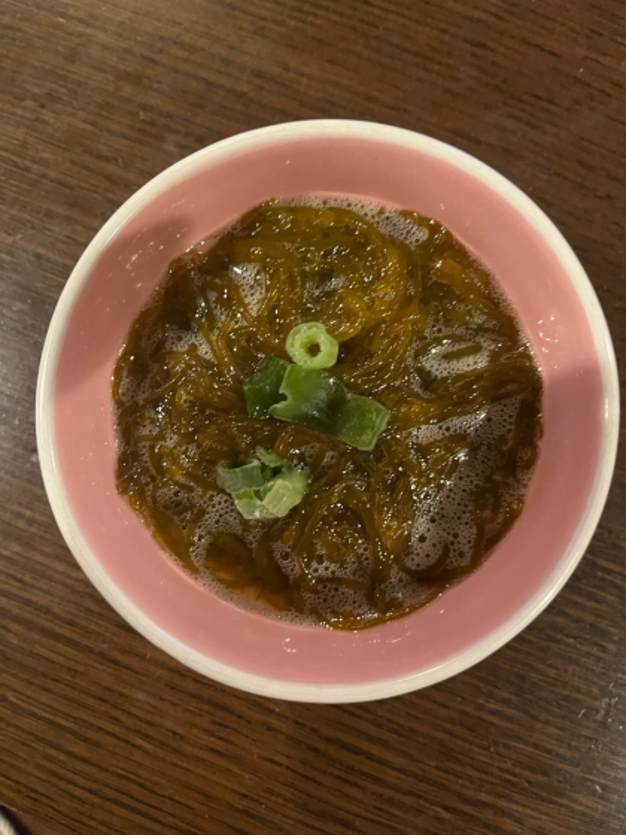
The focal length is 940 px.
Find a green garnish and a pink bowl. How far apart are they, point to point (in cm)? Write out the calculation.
Green garnish: at (264, 485), depth ≈ 18.1 cm
Pink bowl: at (547, 331), depth ≈ 18.4 cm
Difference across the image ≈ 6.2 cm
Depth difference = 18.4 - 18.1 = 0.3 cm
Straight-line distance = √(difference across the image² + depth difference²) = √(6.2² + 0.3²) = 6.2 cm
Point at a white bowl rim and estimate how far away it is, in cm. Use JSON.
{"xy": [309, 688], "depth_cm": 17.3}
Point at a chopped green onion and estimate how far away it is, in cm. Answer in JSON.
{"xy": [330, 407], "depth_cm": 17.7}
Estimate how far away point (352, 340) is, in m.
0.19
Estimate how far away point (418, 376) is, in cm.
19.8
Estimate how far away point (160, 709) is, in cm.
20.3
